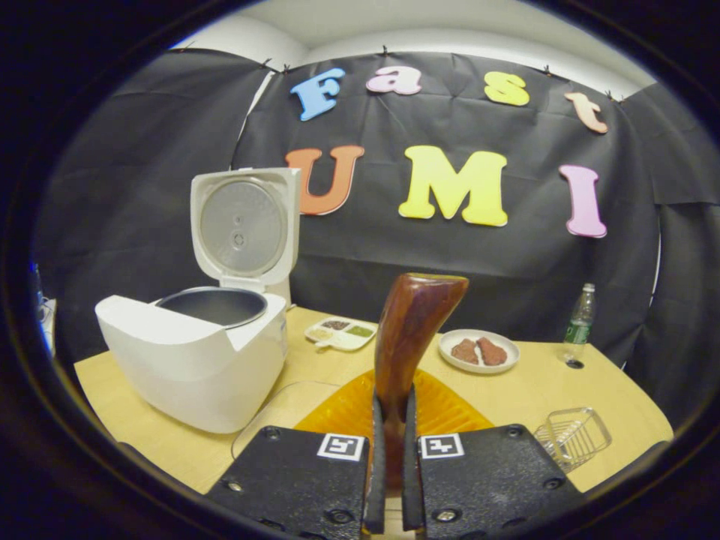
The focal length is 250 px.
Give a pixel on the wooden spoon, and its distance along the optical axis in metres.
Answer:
(409,330), 0.080 metres

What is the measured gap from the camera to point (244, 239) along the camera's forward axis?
381 mm

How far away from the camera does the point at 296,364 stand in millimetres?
427

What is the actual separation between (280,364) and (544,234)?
81.2cm

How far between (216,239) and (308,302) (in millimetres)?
489

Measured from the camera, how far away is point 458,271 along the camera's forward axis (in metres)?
0.69

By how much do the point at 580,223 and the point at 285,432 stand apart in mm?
911

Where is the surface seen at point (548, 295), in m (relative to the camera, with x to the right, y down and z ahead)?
(0.612, 0.091, 0.605)

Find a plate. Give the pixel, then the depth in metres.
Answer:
[479,351], 0.481 metres

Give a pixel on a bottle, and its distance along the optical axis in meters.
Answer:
[577,324], 0.369 meters

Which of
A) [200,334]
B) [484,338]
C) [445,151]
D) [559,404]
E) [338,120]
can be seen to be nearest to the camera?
[200,334]

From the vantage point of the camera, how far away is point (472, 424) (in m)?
0.07

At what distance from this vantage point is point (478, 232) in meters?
0.67

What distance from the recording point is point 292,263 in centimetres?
38.9

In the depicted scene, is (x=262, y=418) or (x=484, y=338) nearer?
(x=262, y=418)

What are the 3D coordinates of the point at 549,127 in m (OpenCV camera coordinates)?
(0.681, -0.631, 0.523)

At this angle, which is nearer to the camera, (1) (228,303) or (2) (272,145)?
(1) (228,303)

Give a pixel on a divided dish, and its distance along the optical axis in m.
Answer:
(341, 333), 0.577 m

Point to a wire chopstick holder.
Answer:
(572,436)

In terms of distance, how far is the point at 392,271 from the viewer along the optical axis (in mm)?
752

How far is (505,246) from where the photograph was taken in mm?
644

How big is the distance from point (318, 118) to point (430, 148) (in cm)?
47.2

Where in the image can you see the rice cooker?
(197,361)
